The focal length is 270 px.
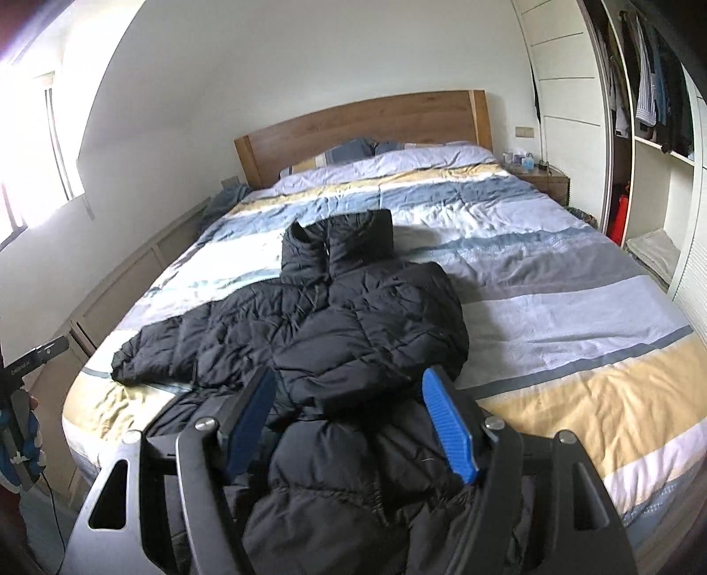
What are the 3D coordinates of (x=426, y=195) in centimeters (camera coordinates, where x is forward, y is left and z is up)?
(100.8, -30.7, 41.1)

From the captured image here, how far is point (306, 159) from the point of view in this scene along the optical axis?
1744mm

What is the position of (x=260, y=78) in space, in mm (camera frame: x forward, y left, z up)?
(1424, 662, 1600)

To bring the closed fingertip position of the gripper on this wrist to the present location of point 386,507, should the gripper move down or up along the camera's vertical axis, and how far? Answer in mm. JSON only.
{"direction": "down", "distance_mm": 167}

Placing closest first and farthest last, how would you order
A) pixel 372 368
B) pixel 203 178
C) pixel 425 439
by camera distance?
1. pixel 425 439
2. pixel 372 368
3. pixel 203 178

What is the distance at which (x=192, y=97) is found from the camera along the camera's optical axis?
1.480 meters

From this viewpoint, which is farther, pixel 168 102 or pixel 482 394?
pixel 168 102

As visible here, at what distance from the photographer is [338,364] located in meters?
0.332

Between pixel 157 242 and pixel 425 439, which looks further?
pixel 157 242

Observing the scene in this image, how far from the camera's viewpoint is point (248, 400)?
0.085 meters

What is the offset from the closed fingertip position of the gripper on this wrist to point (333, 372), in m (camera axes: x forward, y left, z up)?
(0.193, 0.022, -0.055)

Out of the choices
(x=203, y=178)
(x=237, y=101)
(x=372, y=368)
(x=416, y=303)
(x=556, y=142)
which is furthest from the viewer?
(x=203, y=178)

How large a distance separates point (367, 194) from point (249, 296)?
2.640 ft

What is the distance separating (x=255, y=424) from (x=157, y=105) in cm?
231.0

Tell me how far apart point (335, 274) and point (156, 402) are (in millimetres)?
484

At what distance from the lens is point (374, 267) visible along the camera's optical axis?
54.5 cm

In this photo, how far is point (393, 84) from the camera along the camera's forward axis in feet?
4.607

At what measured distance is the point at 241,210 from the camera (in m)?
1.485

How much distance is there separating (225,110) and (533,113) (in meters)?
2.348

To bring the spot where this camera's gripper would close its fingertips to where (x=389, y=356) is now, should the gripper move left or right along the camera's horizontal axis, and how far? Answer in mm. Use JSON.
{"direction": "right", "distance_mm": 46}

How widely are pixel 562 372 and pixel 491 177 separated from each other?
1078mm

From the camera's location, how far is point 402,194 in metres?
1.071

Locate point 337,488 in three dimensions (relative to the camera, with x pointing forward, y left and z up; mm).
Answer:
(219, 13, -188)

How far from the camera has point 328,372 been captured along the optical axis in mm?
326

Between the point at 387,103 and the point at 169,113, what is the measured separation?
165.6 cm

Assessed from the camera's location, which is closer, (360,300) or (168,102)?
(360,300)

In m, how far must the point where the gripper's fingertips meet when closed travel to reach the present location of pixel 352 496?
0.176
